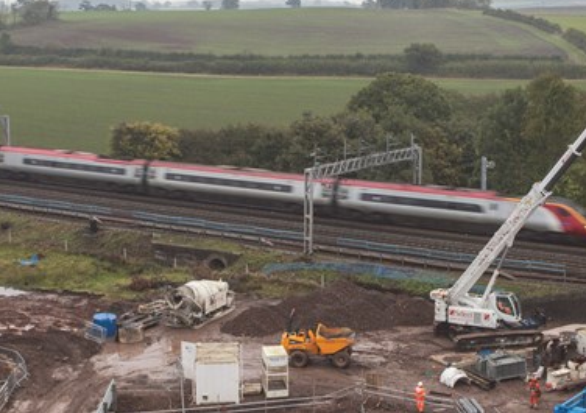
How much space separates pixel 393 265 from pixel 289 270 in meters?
5.64

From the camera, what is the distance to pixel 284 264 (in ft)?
186

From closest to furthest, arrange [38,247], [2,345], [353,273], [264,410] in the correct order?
[264,410]
[2,345]
[353,273]
[38,247]

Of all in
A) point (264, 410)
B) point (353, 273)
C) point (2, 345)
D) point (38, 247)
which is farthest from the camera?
point (38, 247)

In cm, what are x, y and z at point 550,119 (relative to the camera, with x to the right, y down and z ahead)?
(1835, -621, 7289)

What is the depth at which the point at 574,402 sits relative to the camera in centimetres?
3468

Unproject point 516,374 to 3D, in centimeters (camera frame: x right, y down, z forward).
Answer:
(849, 640, 3916)

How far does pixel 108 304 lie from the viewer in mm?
51469

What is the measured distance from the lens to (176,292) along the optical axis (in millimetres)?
48007

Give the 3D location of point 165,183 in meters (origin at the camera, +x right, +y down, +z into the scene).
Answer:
(-8.90, -1.65, 73.98)

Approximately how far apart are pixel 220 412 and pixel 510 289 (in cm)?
1883

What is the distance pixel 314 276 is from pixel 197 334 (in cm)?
1018

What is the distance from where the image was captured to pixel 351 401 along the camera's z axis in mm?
37620

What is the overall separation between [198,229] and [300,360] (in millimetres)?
24271

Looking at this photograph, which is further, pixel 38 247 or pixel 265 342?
pixel 38 247

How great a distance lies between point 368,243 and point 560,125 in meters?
21.5

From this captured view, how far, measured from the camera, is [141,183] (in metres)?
75.4

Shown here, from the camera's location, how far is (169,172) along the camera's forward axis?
7376cm

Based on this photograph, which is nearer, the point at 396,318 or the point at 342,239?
the point at 396,318

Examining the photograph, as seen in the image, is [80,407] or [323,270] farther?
[323,270]

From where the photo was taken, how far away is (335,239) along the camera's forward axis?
60450 millimetres

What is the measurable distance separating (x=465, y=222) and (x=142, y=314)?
20.9 m

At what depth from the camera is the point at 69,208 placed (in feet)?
233
